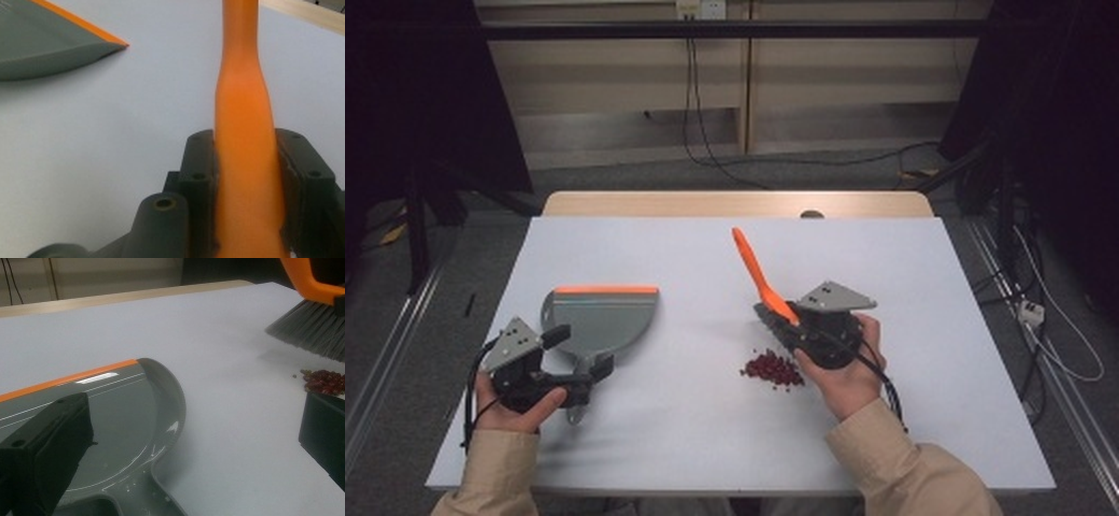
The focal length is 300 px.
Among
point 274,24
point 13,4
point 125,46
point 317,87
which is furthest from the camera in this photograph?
point 13,4

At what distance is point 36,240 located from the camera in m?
0.180

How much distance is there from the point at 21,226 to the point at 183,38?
0.749 feet

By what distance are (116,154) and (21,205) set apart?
64mm

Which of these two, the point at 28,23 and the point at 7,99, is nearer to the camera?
the point at 7,99

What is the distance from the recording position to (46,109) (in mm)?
257

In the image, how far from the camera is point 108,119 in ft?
0.804

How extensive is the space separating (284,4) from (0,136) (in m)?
0.378

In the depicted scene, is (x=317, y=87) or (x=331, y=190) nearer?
(x=331, y=190)

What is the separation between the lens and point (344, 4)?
4.035 ft

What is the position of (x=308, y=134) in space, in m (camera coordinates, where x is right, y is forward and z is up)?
(0.105, 0.223, -0.004)

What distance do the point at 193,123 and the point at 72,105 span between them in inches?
3.94

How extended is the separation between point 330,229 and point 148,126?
0.601ft

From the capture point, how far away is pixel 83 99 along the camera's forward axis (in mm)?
263

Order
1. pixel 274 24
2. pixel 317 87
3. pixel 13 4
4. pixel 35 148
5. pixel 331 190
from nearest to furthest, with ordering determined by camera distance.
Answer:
pixel 331 190
pixel 35 148
pixel 317 87
pixel 274 24
pixel 13 4

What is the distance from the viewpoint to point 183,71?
284mm

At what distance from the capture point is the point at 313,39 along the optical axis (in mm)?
314

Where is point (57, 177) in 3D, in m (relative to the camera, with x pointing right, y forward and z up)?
(-0.073, 0.209, -0.032)

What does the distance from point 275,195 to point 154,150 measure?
147mm

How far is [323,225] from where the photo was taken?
0.067m

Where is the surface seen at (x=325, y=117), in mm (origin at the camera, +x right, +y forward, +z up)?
(126, 234, 9)

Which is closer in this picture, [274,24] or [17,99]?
[17,99]

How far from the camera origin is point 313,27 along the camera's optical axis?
33.2 centimetres
